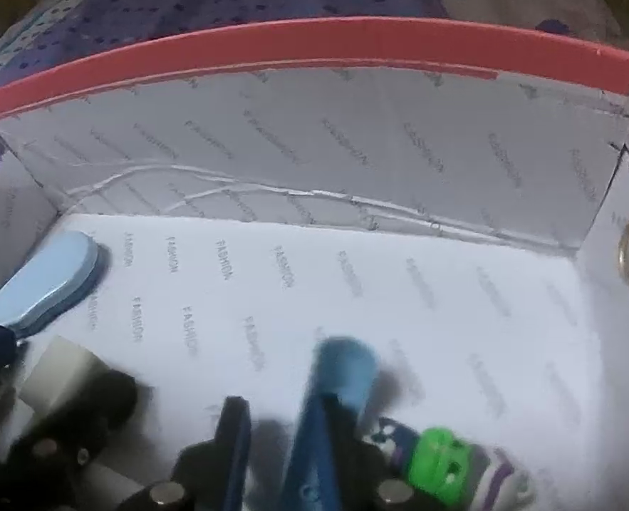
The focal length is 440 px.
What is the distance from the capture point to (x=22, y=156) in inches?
7.77

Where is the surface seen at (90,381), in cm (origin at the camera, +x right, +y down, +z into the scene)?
(-7.6, 4.2, 13.2)

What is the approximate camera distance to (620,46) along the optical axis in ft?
1.132

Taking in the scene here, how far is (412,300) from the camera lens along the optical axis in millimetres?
153

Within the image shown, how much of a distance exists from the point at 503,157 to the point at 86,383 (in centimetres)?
15.5

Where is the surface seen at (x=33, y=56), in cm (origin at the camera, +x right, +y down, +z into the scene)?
(-31.1, -23.6, 39.0)

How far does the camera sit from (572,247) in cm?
14.8

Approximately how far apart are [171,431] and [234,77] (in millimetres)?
119

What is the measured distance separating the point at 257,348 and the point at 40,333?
10.8cm

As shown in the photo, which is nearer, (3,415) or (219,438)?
(219,438)

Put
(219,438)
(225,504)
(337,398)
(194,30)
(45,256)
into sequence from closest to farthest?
1. (225,504)
2. (219,438)
3. (337,398)
4. (45,256)
5. (194,30)

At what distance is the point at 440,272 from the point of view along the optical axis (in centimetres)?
15.8

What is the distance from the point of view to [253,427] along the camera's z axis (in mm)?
131

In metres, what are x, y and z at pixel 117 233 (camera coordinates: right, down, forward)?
(-0.099, -0.013, 0.207)

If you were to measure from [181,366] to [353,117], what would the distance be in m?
0.104

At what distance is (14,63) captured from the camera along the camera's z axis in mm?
383

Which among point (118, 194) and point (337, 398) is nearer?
point (337, 398)

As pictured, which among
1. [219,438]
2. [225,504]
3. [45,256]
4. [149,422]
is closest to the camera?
[225,504]

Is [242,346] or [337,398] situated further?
[242,346]

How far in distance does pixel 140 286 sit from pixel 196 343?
0.145ft

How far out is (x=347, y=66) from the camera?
0.392 ft

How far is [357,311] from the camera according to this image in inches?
6.04

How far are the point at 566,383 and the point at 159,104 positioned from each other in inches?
6.75
